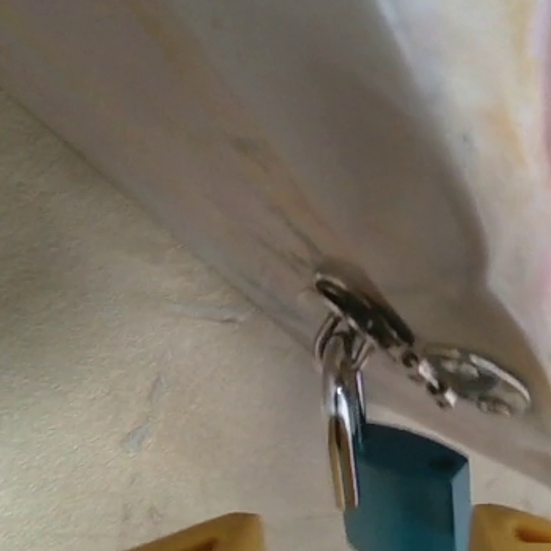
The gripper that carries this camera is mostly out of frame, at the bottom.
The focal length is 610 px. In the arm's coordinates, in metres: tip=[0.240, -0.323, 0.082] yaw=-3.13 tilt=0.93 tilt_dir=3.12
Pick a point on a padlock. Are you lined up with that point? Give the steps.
Padlock: pixel (410, 520)
Going straight down, the gripper lands at: (116, 389)
Gap right in the picture ≈ 0.011 m
Gap up in the picture ≈ -0.004 m
Picture right, in the arm's axes = (cos(yaw), sin(yaw)) = (cos(-3.13), sin(-3.13)) = (-1.000, -0.012)
Picture up, in the arm's axes = (-sin(yaw), cos(yaw)) = (0.012, -1.000)
Move = gap right × picture right + gap up × picture up = 0.011 × (-1.000, -0.012) + (-0.004) × (0.012, -1.000) = (-0.011, 0.004) m
Target = tip + move = (0.240, -0.323) + (-0.011, 0.004) = (0.229, -0.319) m
Distance to move = √((-0.011)² + 0.004²) = 0.012 m
Lined up (within 0.02 m)? 0.012 < 0.02, so yes
